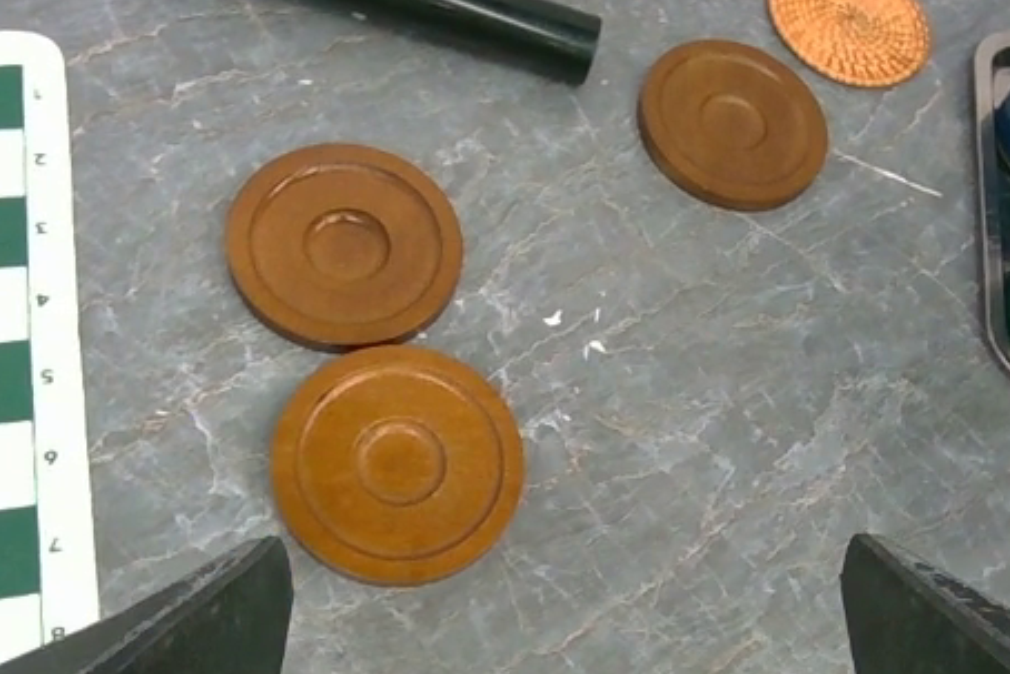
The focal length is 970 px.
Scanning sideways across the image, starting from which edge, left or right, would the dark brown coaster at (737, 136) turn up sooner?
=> Right
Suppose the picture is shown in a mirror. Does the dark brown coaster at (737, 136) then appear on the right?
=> No
